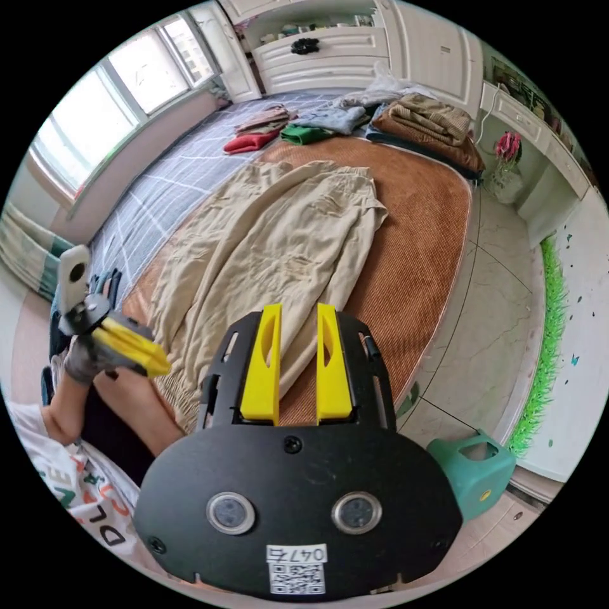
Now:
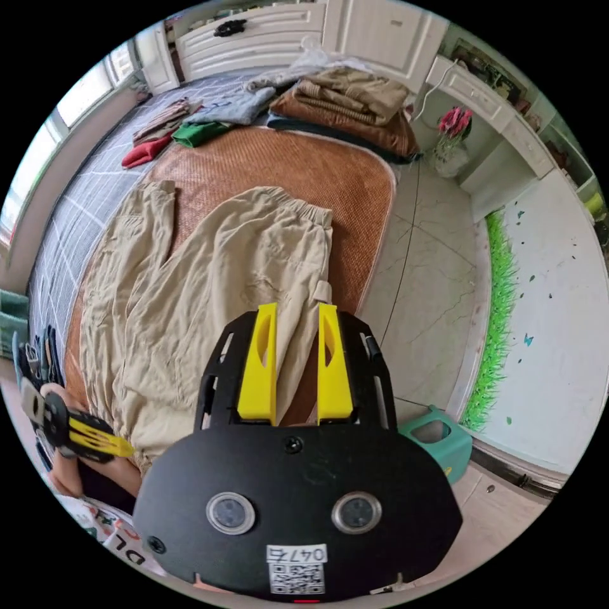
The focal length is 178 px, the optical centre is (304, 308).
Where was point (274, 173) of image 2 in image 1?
[380, 172]
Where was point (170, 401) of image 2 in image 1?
hidden
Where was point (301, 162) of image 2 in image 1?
[399, 167]
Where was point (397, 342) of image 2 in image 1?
[458, 356]
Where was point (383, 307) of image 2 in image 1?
[449, 319]
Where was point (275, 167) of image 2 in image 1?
[380, 167]
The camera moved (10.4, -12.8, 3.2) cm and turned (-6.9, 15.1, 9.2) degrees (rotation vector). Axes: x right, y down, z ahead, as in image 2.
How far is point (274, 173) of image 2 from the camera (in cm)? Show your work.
Same point in image 1: (380, 172)
Lens distortion: too large to triangulate
Estimated depth ≈ 29.7 cm
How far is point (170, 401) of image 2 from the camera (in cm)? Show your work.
Same point in image 1: hidden, so can't triangulate
Estimated depth ≈ 21.7 cm
